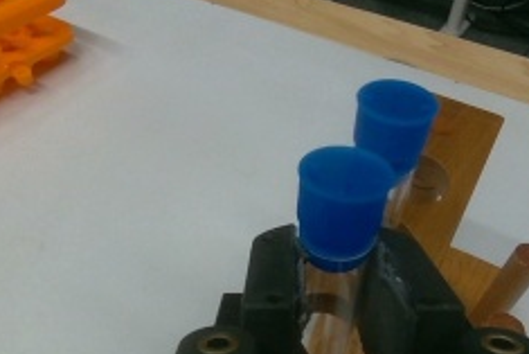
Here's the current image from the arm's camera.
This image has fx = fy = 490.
How wide is the blue cap located at (347,179), so I know how far to open the claw?
0.5 inches
What is the length of the blue cap located at (347,179) at its widest or tallest, whichever is longer?
0.8 inches
Looking at this photo, what's the depth of the blue cap located at (347,179)?
2.9 inches
